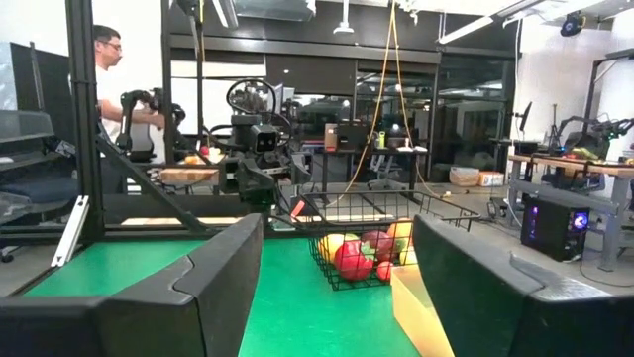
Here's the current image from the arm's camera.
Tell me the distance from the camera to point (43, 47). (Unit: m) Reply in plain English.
Point (43, 47) sits 2.85 m from the camera.
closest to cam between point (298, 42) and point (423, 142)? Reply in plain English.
Of point (298, 42) and point (423, 142), the shallower in depth is point (298, 42).
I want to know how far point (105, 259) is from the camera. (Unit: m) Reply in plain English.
The z-distance from the camera to point (105, 259) is 0.62 m.
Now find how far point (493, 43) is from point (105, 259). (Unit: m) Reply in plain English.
Point (493, 43) lies at a distance from point (105, 259) of about 5.44 m.
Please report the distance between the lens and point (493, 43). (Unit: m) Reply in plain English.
The distance between the camera and point (493, 43) comes out to 4.64 m.
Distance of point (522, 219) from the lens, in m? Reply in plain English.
From the lens, point (522, 219) is about 3.33 m away.
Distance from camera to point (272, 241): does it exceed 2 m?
No
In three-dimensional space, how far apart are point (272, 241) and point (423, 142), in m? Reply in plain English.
Straight-line distance, point (272, 241) to point (423, 142): 4.80 m.
